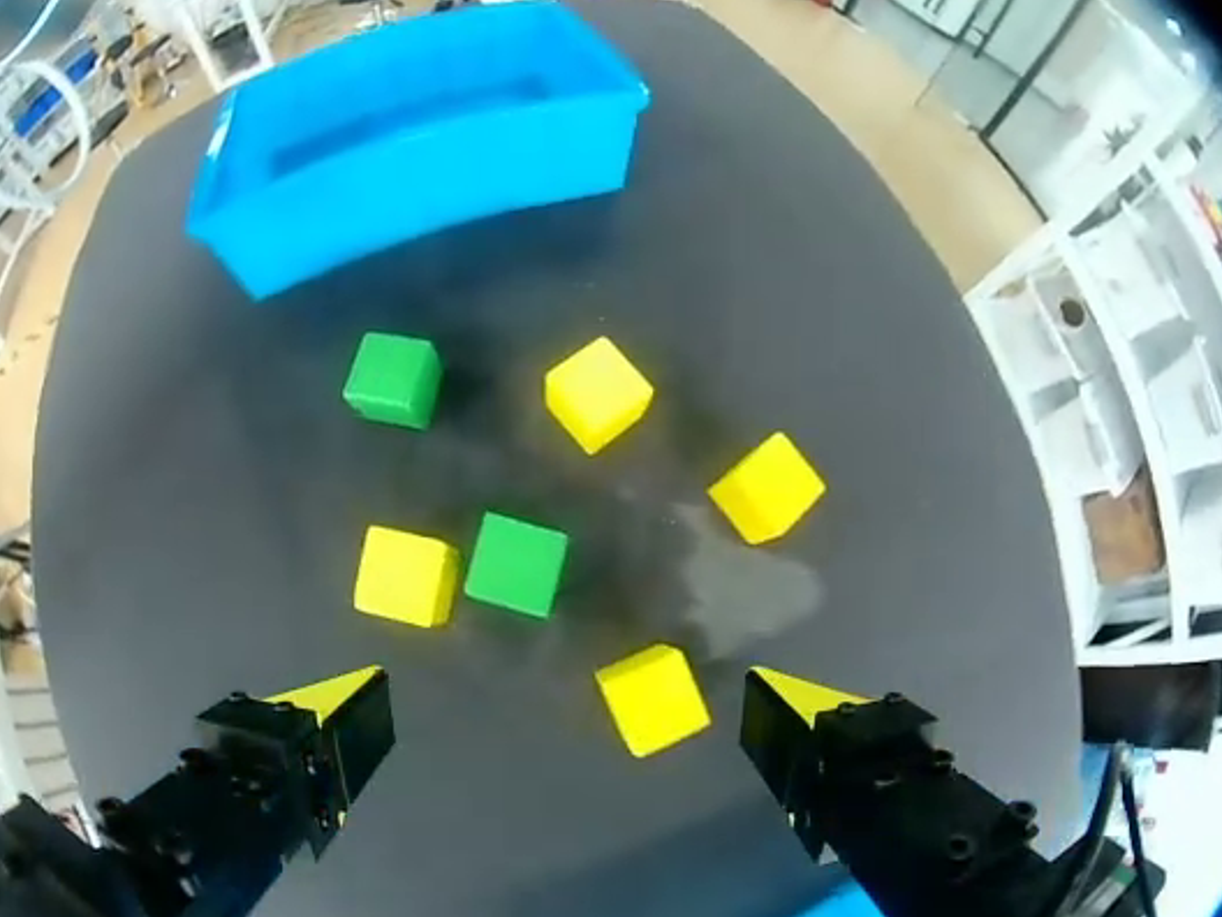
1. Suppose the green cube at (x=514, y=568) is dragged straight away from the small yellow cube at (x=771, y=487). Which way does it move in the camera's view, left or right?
Left
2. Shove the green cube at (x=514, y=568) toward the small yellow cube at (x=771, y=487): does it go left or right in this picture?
Right
